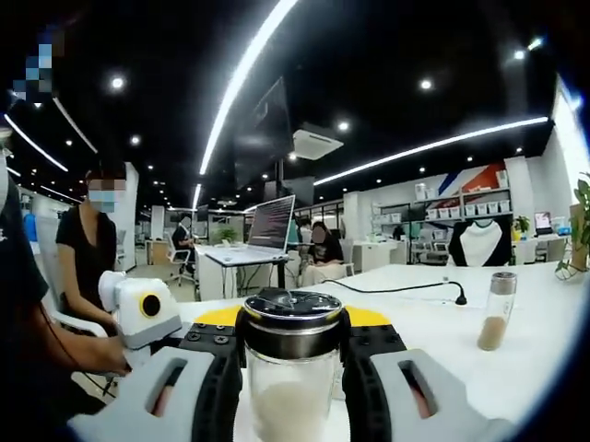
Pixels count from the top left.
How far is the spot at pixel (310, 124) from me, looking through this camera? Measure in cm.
It's roughly 281.7 centimetres from the lens.

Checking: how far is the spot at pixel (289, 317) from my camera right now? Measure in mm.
Around 82 millimetres.

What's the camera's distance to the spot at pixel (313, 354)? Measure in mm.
The camera is 79 millimetres from the spot at pixel (313, 354).

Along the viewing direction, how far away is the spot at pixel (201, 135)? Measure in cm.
Roughly 318.7 centimetres.

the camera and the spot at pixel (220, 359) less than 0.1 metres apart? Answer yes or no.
Yes.

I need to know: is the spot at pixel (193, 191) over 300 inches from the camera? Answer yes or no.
No.

